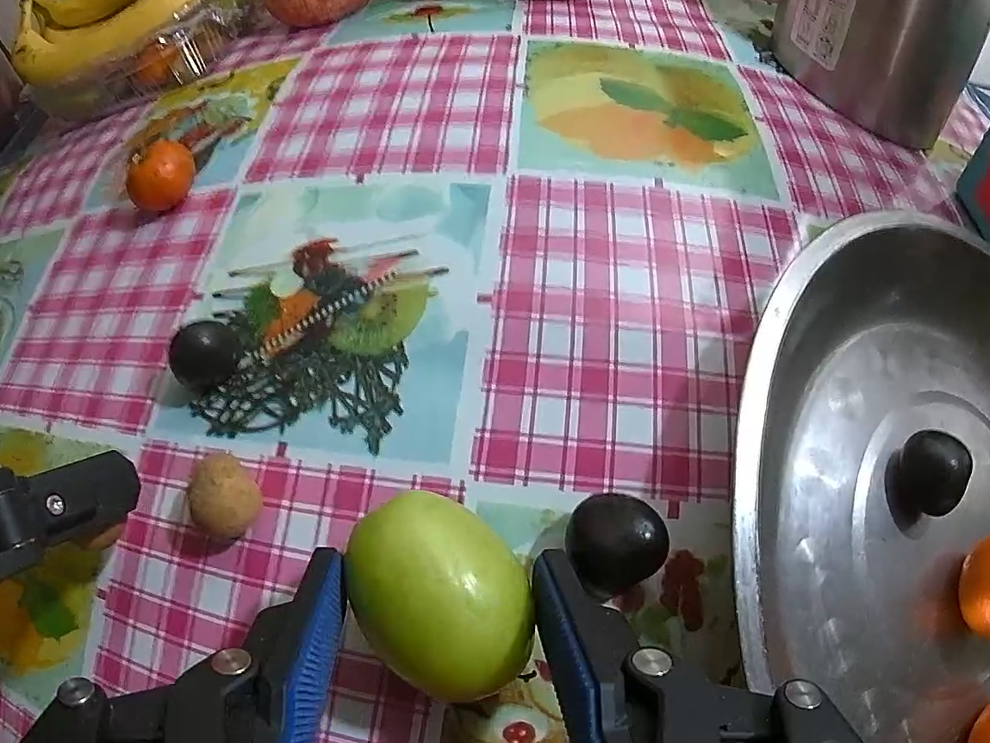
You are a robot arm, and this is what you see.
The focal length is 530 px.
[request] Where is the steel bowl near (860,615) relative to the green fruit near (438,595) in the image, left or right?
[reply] right
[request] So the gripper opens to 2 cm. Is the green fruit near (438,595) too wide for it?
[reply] yes
